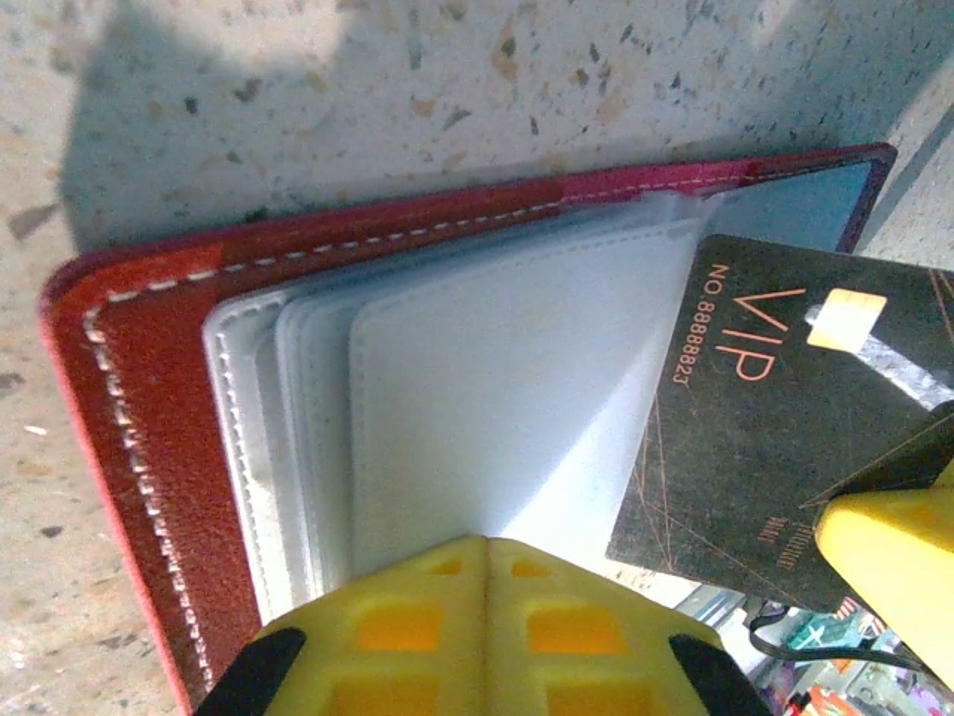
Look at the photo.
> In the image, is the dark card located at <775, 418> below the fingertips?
no
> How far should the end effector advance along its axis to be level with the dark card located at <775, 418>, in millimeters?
around 22 mm
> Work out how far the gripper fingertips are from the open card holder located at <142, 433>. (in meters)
around 0.058 m
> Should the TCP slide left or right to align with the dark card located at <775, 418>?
right
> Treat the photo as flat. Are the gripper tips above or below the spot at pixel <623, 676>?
above
